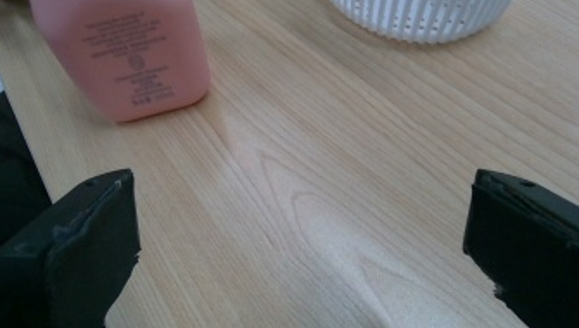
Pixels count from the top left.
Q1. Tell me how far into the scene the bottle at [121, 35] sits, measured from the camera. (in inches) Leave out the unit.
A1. 6.4

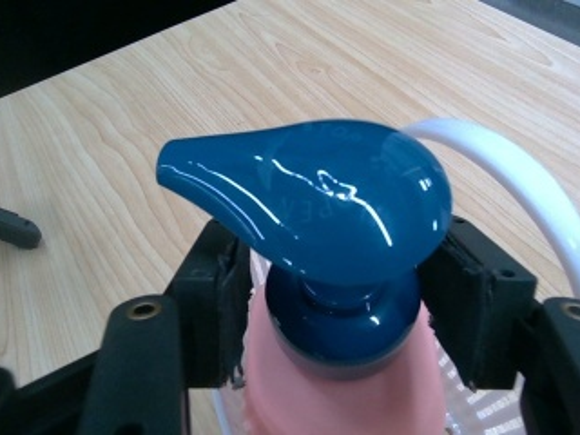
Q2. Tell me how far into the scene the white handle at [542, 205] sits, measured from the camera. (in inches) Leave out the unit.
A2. 3.2

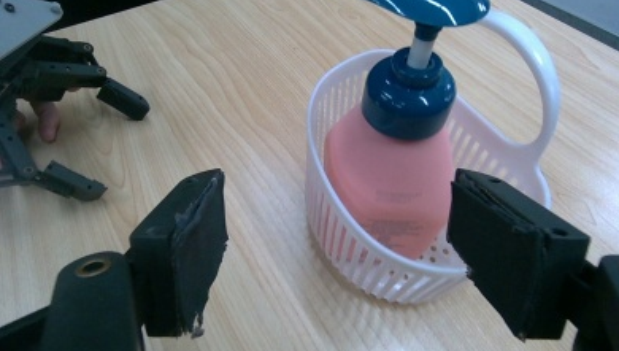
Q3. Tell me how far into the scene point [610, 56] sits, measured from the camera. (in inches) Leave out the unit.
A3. 14.3

